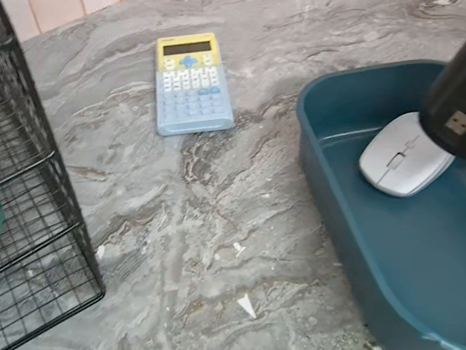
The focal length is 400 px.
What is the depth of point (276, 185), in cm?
37.0
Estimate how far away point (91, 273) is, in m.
0.327
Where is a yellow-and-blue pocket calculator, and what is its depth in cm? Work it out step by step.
Location: (194, 85)
Edges: (156, 87), (225, 80)
Apparent size = √((225 - 156)² + (87 - 80)²) = 69 px
Actual size ≈ 7.8 cm
Distance from the camera = focal length · actual size / apparent size = 400 · 7.8 / 69 = 45.2 cm
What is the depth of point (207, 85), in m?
0.440
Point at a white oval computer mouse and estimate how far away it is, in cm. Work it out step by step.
Location: (394, 164)
Edges: (379, 131), (425, 187)
Apparent size = √((425 - 379)² + (187 - 131)²) = 72 px
Actual size ≈ 6.0 cm
Distance from the camera = focal length · actual size / apparent size = 400 · 6.0 / 72 = 33.3 cm
